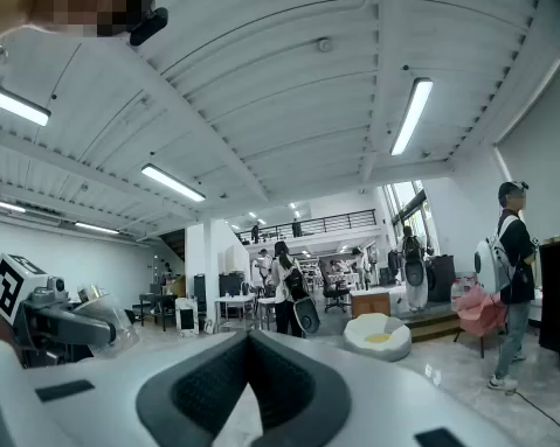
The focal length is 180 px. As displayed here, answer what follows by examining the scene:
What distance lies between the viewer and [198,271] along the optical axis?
428.4 centimetres

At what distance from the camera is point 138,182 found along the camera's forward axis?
2.555 meters

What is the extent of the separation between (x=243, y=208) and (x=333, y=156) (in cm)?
214.5

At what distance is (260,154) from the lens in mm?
2609

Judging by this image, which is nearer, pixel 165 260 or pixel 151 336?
pixel 151 336

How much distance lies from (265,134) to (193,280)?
386.8cm

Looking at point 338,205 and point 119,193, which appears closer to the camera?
point 119,193

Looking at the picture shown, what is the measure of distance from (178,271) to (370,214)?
631.2 cm

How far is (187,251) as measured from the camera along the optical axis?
167.35 inches

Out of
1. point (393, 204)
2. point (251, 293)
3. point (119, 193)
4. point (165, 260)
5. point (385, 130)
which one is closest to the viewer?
point (385, 130)

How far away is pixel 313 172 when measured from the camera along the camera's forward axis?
3.304m

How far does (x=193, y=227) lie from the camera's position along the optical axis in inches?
179.32

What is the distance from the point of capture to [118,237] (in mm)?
4025

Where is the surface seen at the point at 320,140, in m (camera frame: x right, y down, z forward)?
(0.610, -1.194, 2.483)

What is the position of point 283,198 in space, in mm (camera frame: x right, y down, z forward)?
(81, -525, 3803)

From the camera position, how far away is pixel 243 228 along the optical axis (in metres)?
5.552

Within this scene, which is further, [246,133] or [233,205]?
[233,205]

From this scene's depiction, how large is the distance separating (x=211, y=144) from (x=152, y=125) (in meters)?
0.747

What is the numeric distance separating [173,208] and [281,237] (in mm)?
3331

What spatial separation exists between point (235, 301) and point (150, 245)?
154.58 inches

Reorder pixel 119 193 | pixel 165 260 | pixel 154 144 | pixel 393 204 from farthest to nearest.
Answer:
pixel 393 204 → pixel 165 260 → pixel 119 193 → pixel 154 144

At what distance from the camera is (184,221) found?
421.2cm

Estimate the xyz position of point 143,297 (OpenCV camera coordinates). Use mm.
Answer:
(-3566, 1924, 3543)
